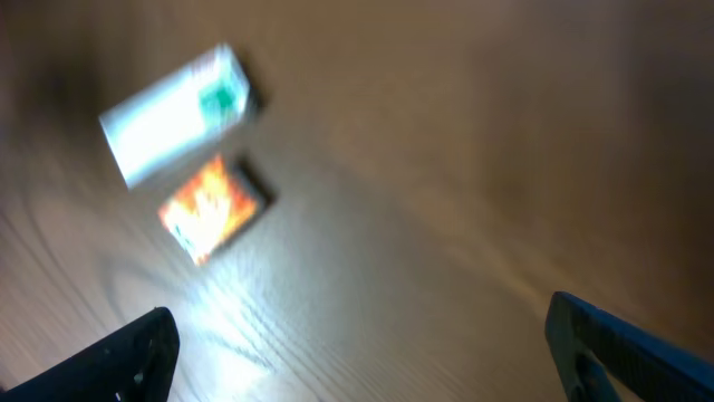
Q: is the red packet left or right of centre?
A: left
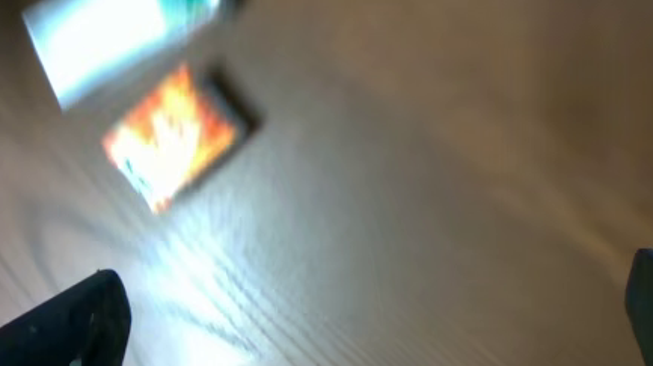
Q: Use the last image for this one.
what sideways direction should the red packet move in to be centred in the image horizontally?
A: right
